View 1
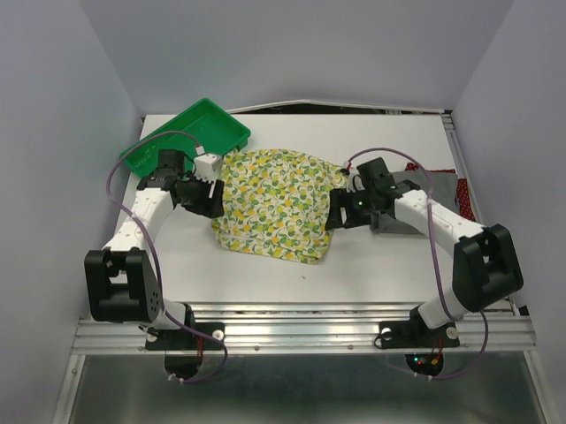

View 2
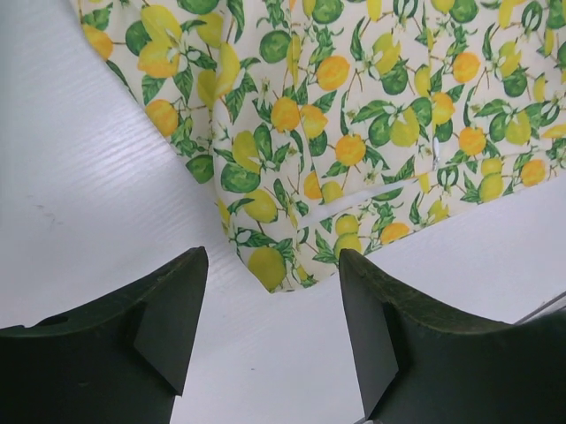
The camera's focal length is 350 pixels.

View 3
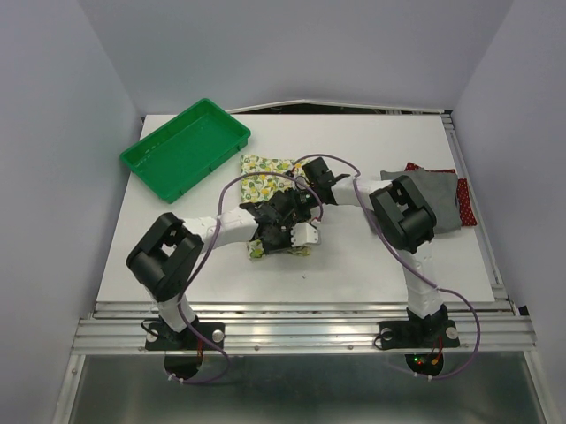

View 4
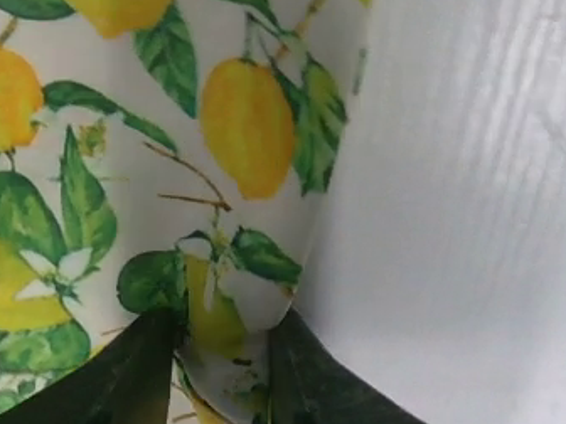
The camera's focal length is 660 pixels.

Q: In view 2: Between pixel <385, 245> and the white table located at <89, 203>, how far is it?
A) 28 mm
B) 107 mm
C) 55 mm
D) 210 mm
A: D
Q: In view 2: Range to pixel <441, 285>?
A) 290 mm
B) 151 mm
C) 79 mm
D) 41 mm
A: A
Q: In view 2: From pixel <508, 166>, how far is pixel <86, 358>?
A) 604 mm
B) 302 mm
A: B
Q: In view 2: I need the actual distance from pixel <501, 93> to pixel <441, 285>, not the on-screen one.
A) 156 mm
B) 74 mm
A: A
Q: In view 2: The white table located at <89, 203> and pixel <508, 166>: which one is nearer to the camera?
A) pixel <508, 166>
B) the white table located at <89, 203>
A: B
